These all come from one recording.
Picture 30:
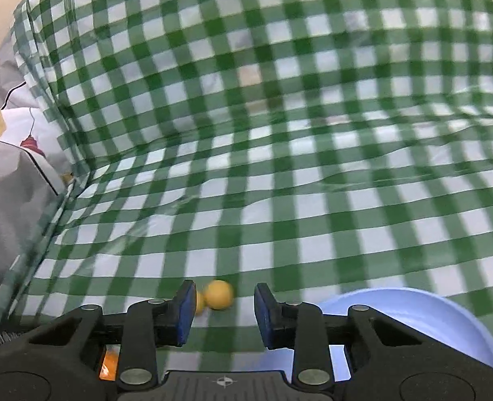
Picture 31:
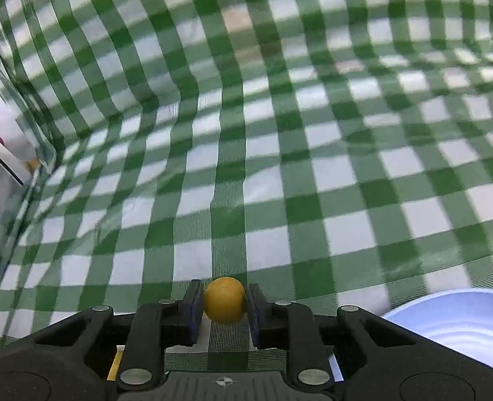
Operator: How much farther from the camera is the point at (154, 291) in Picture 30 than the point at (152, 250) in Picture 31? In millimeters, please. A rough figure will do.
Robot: 53 millimeters.
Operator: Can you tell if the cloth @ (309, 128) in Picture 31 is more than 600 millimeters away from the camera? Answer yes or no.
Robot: No.
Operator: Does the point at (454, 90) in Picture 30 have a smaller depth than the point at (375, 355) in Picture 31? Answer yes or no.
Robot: No.
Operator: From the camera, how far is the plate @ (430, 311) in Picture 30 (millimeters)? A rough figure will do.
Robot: 195 millimeters.
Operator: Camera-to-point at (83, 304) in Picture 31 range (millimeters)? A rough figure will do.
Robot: 223 millimeters.
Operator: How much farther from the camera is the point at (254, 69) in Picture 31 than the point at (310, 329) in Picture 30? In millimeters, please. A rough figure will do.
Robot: 297 millimeters.
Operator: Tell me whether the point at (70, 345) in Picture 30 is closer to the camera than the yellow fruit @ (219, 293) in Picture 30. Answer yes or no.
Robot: Yes.
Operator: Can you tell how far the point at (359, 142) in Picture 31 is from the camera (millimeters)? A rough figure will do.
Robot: 260 millimeters.
